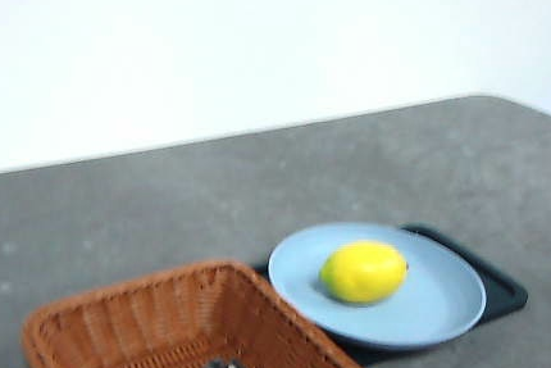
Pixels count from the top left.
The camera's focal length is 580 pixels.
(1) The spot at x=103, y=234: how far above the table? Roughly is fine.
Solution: Its height is 0 centimeters.
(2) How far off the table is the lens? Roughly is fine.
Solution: The camera is at 34 centimeters.
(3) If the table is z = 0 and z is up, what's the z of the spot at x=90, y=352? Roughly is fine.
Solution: Its height is 2 centimeters.
